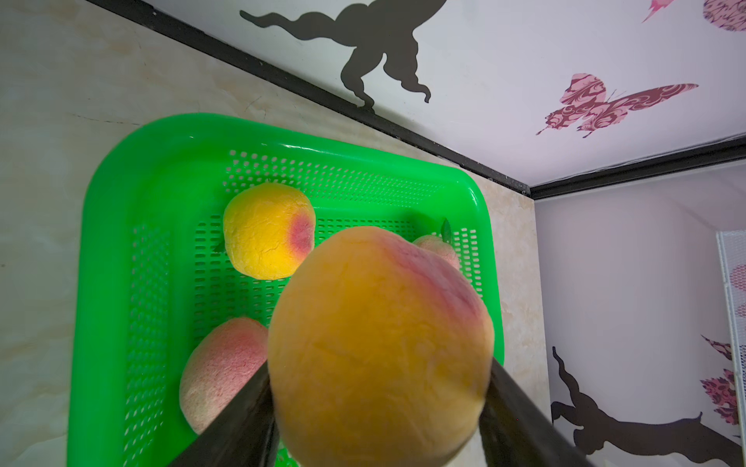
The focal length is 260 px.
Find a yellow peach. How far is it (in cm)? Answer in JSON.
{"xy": [379, 348], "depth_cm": 6.7}
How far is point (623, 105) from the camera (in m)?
0.40
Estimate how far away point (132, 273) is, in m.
0.14
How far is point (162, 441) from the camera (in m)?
0.18
